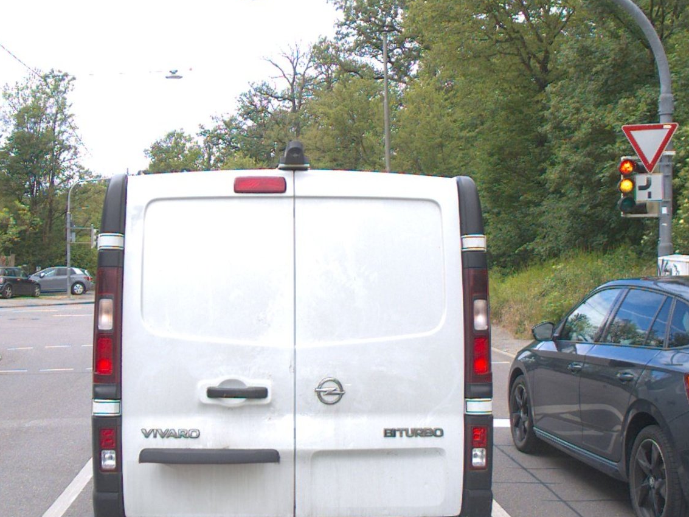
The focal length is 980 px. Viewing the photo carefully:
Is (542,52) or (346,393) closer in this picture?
(346,393)

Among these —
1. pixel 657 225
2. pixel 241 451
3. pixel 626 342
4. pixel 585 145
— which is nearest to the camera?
pixel 241 451

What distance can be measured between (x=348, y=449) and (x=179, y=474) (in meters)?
0.74

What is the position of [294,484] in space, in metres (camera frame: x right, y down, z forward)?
(-0.21, 0.92, 4.18)

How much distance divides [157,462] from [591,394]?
369 cm

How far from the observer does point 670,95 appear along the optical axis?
22542mm

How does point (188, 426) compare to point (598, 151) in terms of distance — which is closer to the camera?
point (188, 426)

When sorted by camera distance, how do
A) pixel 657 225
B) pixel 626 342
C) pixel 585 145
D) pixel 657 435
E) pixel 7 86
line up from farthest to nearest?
pixel 7 86 → pixel 585 145 → pixel 657 225 → pixel 626 342 → pixel 657 435

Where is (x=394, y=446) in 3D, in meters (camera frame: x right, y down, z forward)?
(0.22, 0.78, 4.29)

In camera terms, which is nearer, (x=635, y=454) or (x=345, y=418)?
(x=345, y=418)

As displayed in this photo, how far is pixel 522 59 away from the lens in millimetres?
32341

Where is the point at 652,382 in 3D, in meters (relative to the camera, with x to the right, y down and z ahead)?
(1.85, 0.71, 6.02)

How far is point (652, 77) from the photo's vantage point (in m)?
24.9

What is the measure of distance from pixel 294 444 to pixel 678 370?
2.56m

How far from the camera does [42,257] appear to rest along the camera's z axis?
213 ft

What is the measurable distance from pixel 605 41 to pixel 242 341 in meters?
20.9

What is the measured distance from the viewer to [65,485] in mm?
6767

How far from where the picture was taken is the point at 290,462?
4.20 m

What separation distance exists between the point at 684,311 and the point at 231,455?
3.18 meters

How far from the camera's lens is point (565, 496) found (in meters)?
6.81

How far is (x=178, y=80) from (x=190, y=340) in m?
28.0

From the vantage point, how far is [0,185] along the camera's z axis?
210 ft

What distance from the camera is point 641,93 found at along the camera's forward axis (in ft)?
74.0
